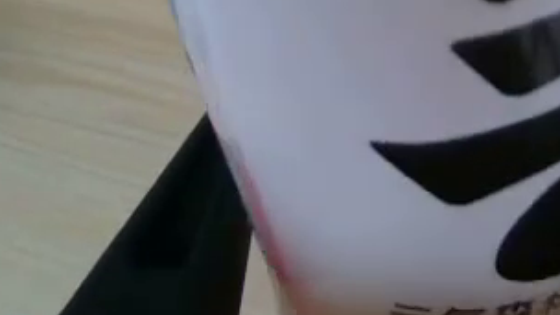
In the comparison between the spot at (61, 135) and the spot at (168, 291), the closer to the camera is the spot at (168, 291).
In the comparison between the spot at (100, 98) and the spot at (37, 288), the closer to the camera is the spot at (37, 288).
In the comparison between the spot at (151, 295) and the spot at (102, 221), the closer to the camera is the spot at (151, 295).
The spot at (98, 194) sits 0.222 m from the camera.
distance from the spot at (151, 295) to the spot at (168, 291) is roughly 0.002 m
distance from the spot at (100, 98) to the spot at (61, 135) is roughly 0.022 m
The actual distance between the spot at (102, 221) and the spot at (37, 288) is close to 0.027 m.
